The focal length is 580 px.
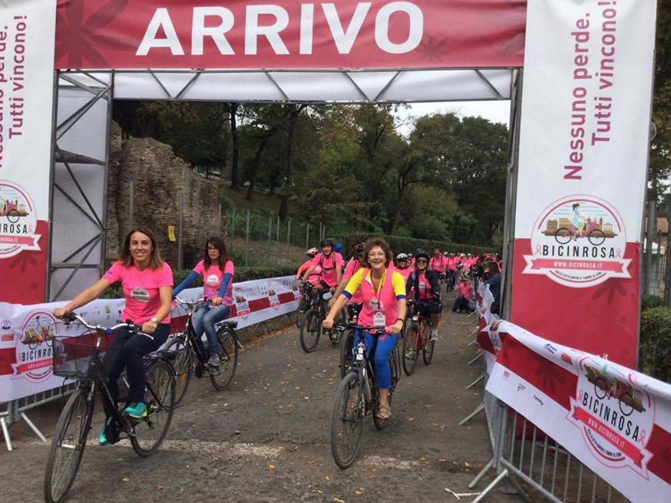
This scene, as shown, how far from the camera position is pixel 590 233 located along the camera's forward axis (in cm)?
581

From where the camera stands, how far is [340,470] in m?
5.06

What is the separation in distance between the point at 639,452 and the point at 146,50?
663cm

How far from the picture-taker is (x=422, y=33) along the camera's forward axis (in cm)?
658

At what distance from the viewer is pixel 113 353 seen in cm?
462

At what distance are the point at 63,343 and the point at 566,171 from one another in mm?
4847

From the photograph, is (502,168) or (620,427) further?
(502,168)

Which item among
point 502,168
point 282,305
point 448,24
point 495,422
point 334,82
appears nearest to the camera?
point 495,422

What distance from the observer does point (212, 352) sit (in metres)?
7.51

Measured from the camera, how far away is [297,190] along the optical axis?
3739cm

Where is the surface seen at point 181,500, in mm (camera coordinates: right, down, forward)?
(-1157, 1869, 4369)

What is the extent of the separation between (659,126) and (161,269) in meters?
13.2

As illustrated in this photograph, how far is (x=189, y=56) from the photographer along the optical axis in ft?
23.0

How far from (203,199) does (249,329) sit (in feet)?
25.9

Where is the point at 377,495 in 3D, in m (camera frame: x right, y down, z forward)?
(0.33, 1.91, 4.55)

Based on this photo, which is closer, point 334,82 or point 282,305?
point 334,82

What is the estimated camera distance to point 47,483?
406cm

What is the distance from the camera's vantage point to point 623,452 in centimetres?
312

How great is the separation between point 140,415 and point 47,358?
76.1 inches

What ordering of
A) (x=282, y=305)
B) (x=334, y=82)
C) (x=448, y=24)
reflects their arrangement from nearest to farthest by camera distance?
(x=448, y=24) → (x=334, y=82) → (x=282, y=305)

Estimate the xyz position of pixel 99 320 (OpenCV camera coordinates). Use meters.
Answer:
(-2.86, 0.83, 7.05)

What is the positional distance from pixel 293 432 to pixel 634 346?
3.52m

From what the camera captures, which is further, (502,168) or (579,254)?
(502,168)
